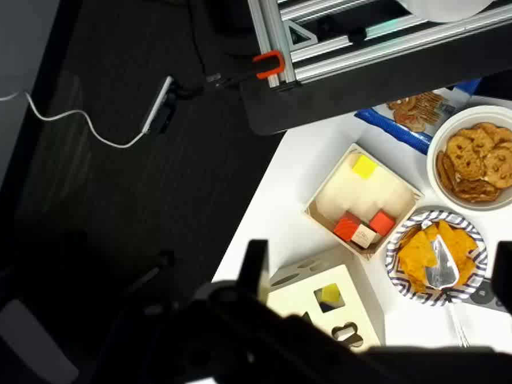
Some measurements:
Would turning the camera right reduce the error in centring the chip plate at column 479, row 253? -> yes
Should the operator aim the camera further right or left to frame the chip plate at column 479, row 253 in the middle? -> right
